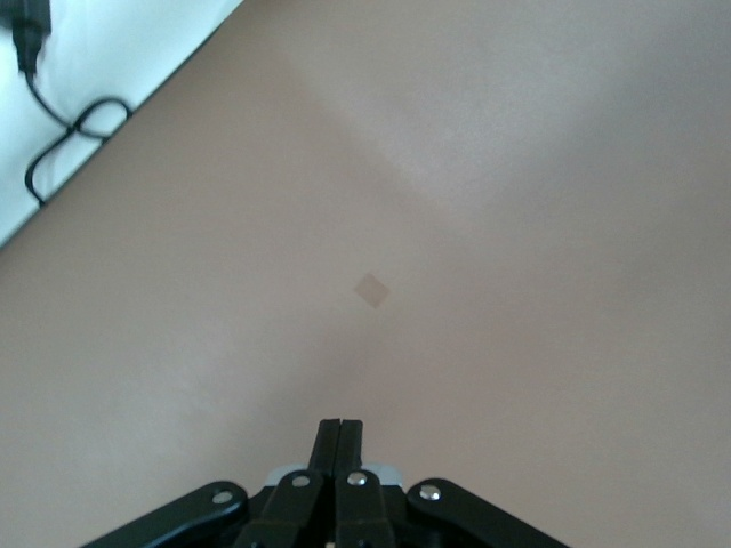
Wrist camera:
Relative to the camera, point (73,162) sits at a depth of 43 cm.
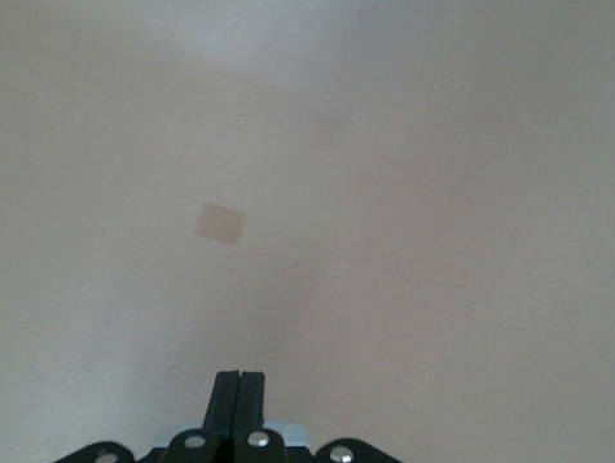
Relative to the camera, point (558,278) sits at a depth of 39 cm.
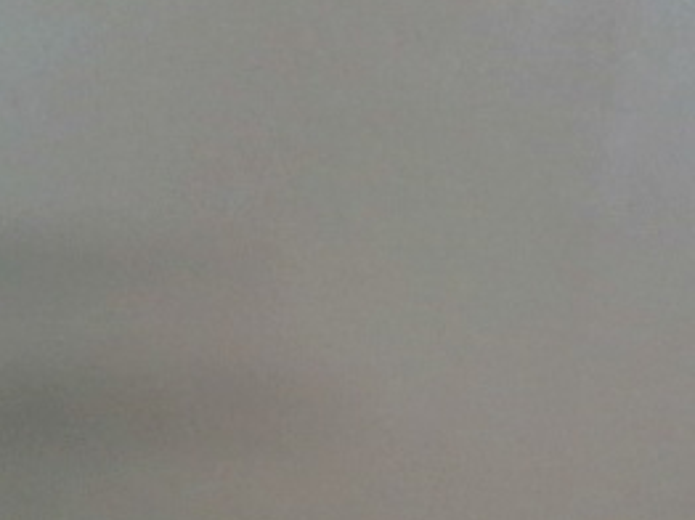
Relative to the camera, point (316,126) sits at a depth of 55 cm.
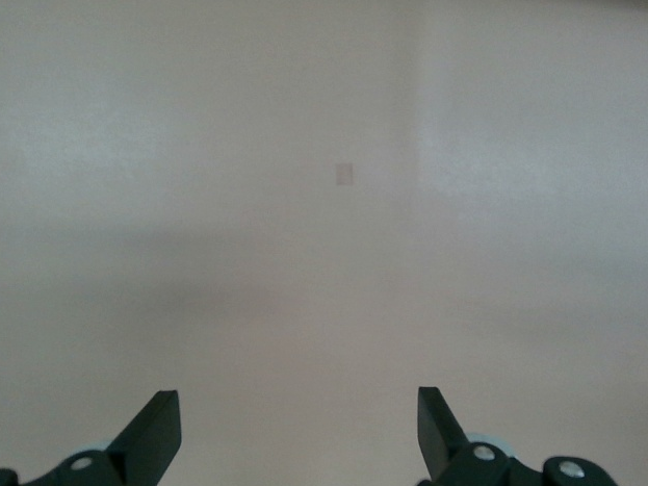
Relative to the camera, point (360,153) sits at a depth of 56 cm.
